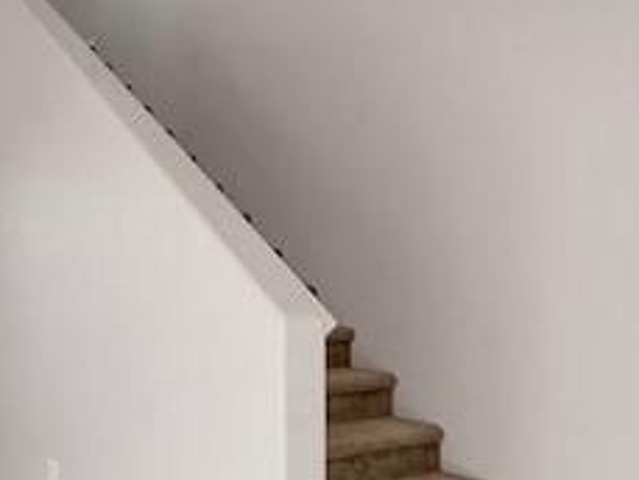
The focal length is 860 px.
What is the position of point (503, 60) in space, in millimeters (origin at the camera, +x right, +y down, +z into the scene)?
(666, -691, 3620)

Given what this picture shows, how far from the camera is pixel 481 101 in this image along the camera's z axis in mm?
3690

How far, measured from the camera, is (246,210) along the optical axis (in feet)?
15.4

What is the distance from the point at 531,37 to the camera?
3.55 meters

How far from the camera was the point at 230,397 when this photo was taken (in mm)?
2694

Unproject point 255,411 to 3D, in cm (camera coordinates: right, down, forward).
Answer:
(-20, 52, 260)

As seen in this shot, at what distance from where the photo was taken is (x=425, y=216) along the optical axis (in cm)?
387

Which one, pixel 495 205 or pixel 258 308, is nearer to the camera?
pixel 258 308

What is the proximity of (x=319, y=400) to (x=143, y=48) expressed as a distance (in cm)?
359

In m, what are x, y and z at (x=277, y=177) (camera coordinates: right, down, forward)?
(-0.24, -0.32, 4.54)

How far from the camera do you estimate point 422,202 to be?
153 inches

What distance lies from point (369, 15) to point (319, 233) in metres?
1.03

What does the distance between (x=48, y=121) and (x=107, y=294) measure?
889 mm

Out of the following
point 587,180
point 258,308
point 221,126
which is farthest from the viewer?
point 221,126

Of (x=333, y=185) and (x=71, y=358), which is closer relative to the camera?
(x=71, y=358)

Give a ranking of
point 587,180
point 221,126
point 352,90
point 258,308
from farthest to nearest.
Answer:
point 221,126 > point 352,90 > point 587,180 > point 258,308

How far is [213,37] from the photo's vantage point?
4958mm

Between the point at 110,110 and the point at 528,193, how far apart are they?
1.62 meters

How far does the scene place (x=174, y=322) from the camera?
292cm

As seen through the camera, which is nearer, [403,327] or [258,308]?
[258,308]

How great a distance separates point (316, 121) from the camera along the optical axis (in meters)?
4.35

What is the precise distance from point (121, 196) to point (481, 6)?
1.63 metres

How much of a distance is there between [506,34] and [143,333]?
1.82 metres
